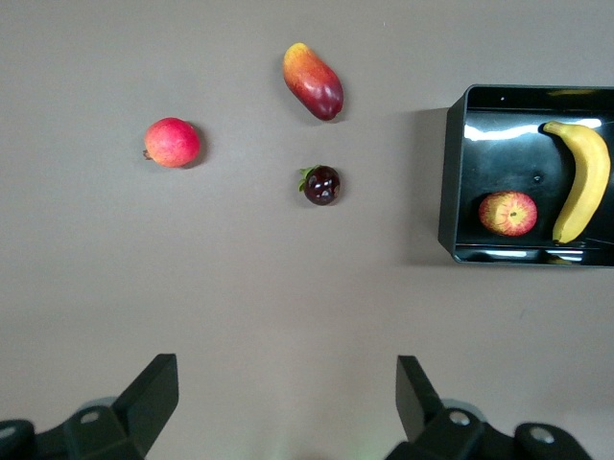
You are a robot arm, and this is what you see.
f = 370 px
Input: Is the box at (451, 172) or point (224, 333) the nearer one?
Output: box at (451, 172)
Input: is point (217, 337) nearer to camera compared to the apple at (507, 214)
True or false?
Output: false
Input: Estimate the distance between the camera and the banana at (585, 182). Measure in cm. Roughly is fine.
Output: 56
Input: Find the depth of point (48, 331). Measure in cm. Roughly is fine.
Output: 67
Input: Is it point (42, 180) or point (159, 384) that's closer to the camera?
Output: point (159, 384)
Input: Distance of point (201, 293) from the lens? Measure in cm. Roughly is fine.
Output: 65
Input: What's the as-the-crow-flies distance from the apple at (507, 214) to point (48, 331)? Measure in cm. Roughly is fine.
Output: 81
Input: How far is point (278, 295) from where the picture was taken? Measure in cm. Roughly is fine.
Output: 64
